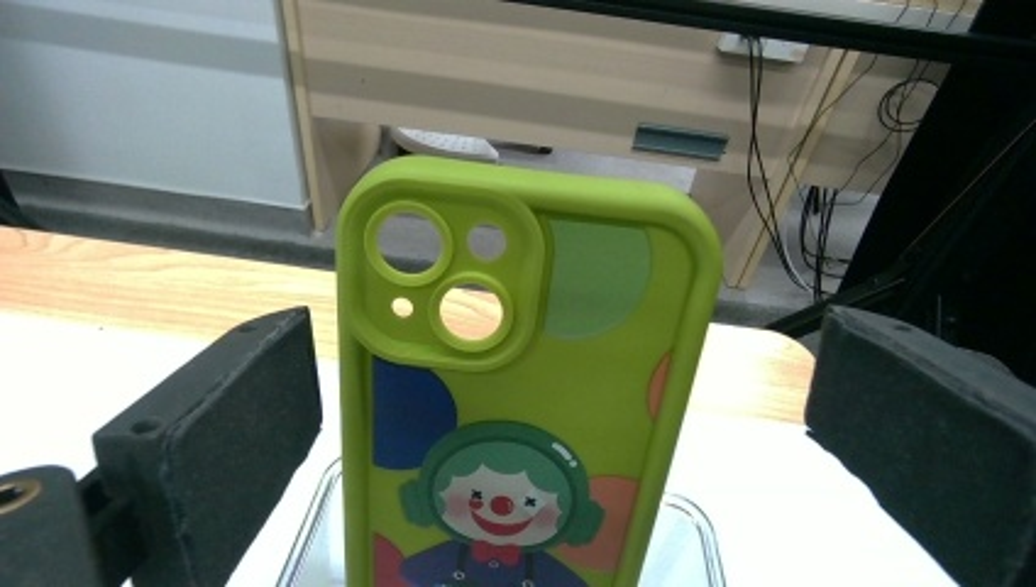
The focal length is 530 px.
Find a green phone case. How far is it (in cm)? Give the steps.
Position in the image: (526, 392)
Edges: (340, 371), (695, 371)
Apparent size = 695 - 340 = 355 px
True size ~ 7.5 cm
Distance from the camera = focal length * true size / apparent size = 530 * 7.5 / 355 = 11.2 cm
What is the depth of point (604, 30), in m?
1.097
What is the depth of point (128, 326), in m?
0.289
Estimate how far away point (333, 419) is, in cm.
23.7
